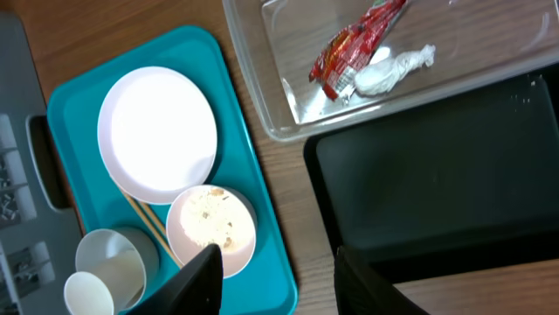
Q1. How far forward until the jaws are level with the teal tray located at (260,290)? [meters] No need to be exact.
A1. 0.21

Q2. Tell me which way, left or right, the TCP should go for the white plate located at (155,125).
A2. left

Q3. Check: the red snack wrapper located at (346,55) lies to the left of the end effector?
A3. No

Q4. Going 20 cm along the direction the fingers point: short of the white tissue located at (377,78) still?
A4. Yes

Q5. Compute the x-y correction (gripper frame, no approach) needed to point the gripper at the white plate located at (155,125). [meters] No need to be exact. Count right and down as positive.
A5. (-0.17, 0.05)

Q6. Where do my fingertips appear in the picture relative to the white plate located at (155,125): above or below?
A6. Below

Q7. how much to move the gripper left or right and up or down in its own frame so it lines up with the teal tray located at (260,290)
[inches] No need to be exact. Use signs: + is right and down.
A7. (-1, 10)

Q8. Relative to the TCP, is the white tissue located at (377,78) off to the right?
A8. Yes

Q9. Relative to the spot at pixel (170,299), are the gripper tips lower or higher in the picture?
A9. Higher

